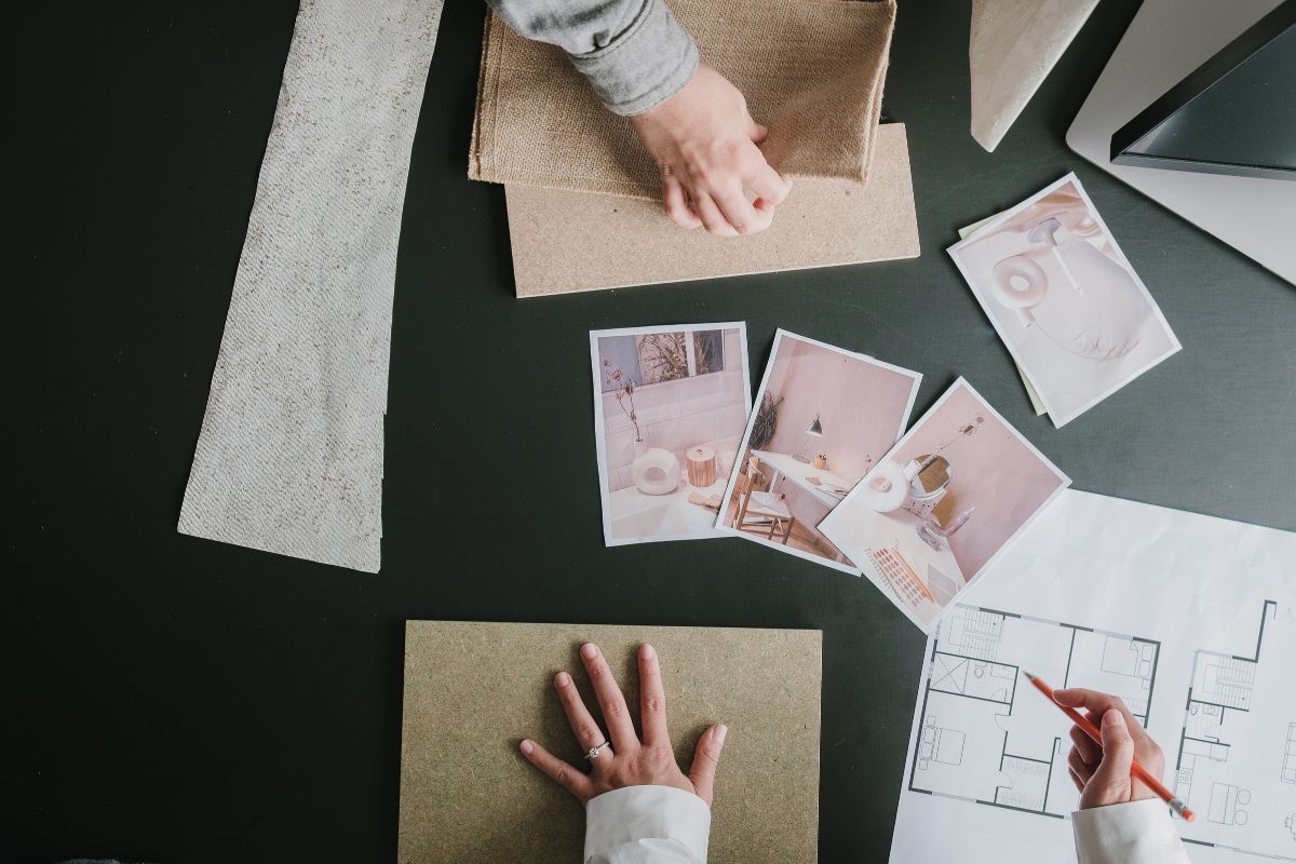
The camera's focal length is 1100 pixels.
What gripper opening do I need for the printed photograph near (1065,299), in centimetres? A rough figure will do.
11 cm.

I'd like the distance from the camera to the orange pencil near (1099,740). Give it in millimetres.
749 mm.

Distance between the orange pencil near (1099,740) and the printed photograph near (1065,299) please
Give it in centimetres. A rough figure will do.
31 cm.

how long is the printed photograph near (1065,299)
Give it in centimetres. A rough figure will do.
15 cm.

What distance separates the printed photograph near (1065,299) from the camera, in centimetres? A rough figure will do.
81 cm.

